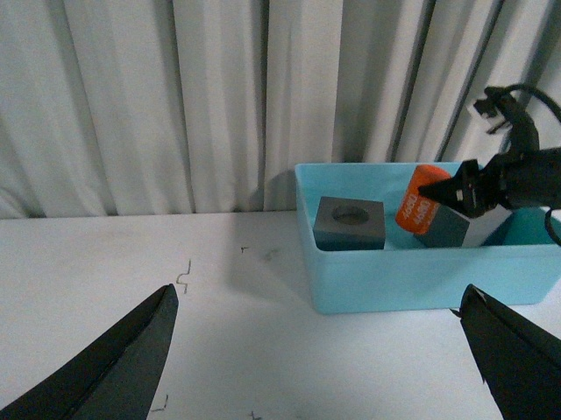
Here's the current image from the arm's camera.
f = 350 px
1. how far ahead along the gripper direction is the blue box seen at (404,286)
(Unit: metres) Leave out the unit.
0.236
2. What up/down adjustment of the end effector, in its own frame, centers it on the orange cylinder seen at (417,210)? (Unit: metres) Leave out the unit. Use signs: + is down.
+0.159
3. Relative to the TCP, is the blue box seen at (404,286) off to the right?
yes
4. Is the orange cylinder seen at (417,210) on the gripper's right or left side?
right
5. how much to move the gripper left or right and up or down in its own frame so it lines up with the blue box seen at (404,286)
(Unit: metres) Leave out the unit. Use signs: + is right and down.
(+0.138, +0.208)
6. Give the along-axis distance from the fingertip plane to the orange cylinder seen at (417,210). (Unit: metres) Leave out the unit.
0.331
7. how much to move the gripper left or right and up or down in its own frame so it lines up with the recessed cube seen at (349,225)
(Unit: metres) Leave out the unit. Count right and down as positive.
(+0.081, +0.170)
